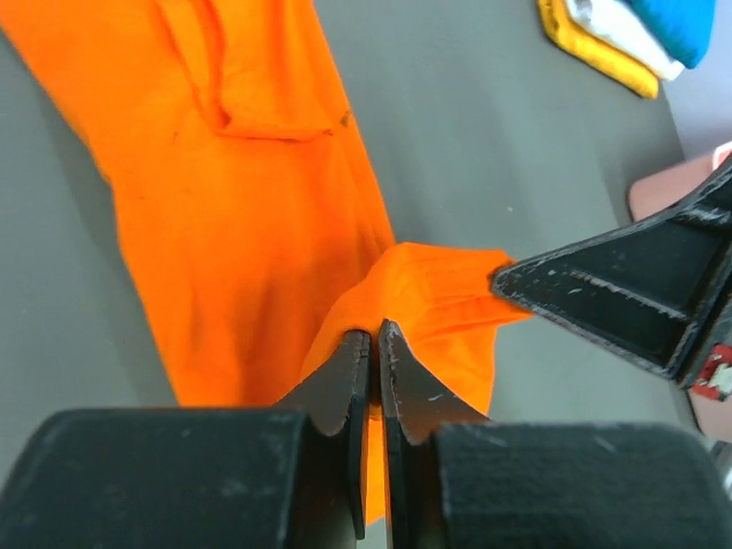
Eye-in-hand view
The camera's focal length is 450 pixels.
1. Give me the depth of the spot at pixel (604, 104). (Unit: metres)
0.463
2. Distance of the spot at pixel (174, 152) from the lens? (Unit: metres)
0.208
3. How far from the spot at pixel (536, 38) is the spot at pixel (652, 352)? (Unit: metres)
0.347
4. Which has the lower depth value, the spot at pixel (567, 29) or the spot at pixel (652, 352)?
spot at pixel (652, 352)
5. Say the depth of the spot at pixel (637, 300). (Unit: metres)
0.183
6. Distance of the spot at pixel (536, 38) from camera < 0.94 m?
Yes.
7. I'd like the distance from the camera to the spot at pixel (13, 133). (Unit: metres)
0.193
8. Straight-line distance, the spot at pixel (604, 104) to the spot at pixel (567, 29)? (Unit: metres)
0.095
